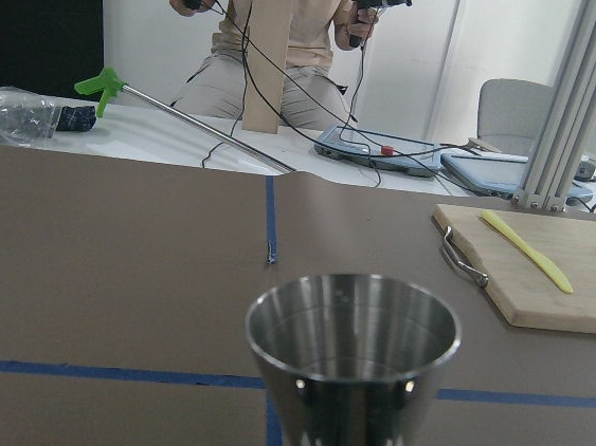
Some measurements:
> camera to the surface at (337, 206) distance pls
621 millimeters
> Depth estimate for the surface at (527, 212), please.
675 millimeters
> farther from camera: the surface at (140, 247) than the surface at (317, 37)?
no
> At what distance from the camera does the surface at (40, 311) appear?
365 millimeters
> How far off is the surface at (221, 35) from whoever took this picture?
1638 millimeters
